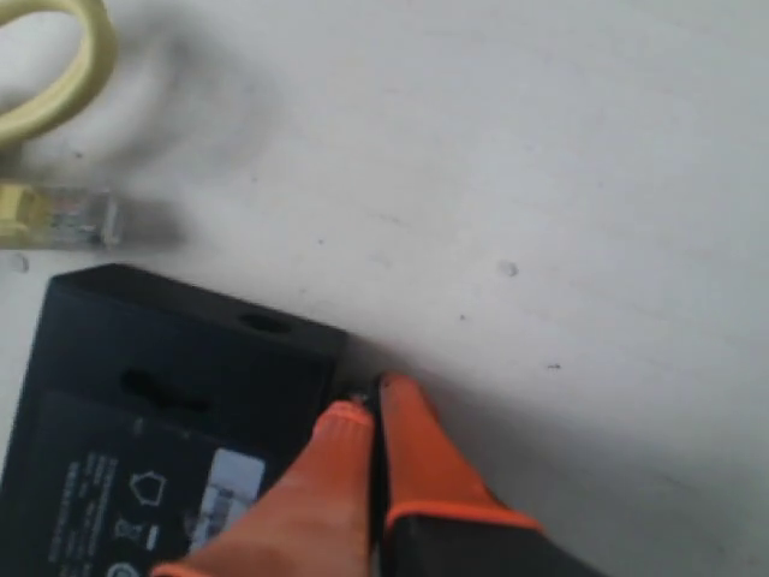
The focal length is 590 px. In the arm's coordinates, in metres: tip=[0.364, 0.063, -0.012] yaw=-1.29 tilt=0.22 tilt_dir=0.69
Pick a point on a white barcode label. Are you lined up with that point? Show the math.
White barcode label: pixel (236, 474)
Going straight down, the gripper lands at: (382, 412)
Offset right in the image ≈ -0.024 m
Offset up in the image ≈ -0.003 m
Image right, in the arm's axes = (cos(yaw), sin(yaw)) = (cos(-1.29), sin(-1.29)) = (0.277, -0.961)
Image up, in the arm's axes = (-sin(yaw), cos(yaw)) = (0.961, 0.277)
Move = offset right × image right + offset up × image up = -0.024 × (0.277, -0.961) + (-0.003) × (0.961, 0.277) = (-0.010, 0.022) m
Target = tip + move = (0.364, 0.063) + (-0.010, 0.022) = (0.354, 0.085) m
Length of the move = √((-0.010)² + 0.022²) = 0.024 m
Lined up (within 0.02 m)? 0.024 ≥ 0.02, so no
